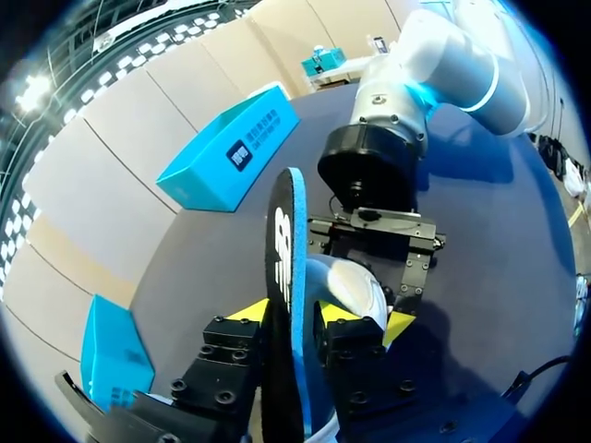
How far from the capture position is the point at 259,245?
12.16 inches

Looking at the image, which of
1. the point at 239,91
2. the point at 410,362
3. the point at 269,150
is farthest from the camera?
the point at 239,91

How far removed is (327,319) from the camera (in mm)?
85

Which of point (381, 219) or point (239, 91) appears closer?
point (381, 219)

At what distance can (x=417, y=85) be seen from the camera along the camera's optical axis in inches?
5.68

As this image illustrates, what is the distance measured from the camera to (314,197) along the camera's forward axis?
315 mm

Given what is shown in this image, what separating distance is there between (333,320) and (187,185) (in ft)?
1.366

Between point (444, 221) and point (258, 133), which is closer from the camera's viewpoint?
point (444, 221)

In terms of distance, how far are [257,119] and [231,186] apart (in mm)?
182

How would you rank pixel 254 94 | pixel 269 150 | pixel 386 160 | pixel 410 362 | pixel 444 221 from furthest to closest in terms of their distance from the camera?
1. pixel 254 94
2. pixel 269 150
3. pixel 444 221
4. pixel 410 362
5. pixel 386 160

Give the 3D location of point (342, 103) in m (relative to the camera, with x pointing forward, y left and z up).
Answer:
(0.506, -0.148, 0.378)

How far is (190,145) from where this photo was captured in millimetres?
553

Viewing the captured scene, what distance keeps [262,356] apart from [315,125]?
0.526 metres

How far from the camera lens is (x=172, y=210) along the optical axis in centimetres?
158.6

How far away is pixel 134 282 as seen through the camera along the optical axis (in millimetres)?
1274

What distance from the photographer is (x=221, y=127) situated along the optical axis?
2.076ft

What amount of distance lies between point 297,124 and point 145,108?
1692 mm

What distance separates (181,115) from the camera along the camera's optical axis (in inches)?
58.36

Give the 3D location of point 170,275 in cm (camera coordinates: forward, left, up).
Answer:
(39.5, 30.0, -12.0)

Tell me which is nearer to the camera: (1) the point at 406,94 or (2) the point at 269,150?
(1) the point at 406,94

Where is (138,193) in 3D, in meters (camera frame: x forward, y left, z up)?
(1.283, 1.345, 0.284)

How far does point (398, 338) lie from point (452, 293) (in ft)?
0.235

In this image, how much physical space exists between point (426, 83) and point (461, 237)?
179 millimetres
